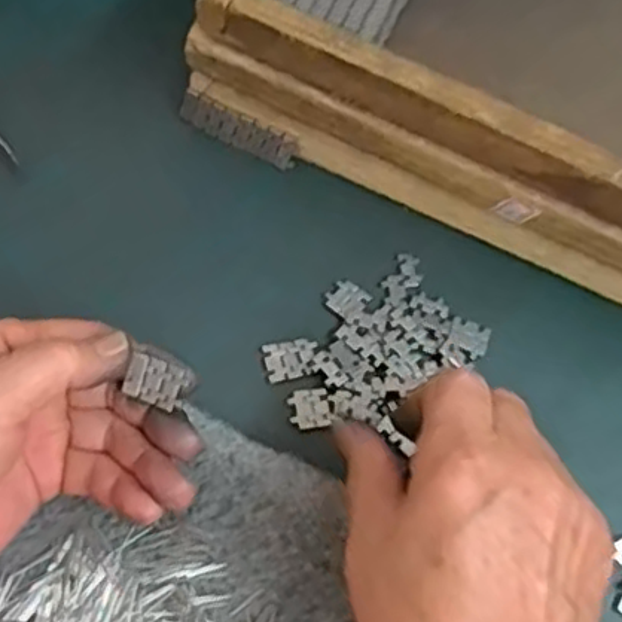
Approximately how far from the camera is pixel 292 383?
383 mm

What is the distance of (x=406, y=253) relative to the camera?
42.2 cm

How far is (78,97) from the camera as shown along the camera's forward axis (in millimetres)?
432

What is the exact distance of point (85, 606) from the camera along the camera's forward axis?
0.324 meters

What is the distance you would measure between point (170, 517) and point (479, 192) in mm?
195

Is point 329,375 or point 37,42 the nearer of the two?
point 329,375

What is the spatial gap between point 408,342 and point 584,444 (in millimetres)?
88

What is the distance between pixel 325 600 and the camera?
34.6cm

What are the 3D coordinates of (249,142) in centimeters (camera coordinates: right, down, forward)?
(-3.2, -8.4, 42.9)

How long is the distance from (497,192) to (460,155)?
24 mm

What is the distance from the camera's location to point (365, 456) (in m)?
0.320

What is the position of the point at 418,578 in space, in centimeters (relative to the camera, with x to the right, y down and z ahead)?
(3.2, 8.2, 27.0)

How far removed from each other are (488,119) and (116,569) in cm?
23.4

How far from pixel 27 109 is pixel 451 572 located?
0.302m

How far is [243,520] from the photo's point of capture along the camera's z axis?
0.351m

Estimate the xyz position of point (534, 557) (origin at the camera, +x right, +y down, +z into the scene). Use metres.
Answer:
(0.067, 0.075, 0.275)

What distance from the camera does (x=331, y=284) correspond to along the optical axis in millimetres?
408

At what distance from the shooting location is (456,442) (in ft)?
0.930

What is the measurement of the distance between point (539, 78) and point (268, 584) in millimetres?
254
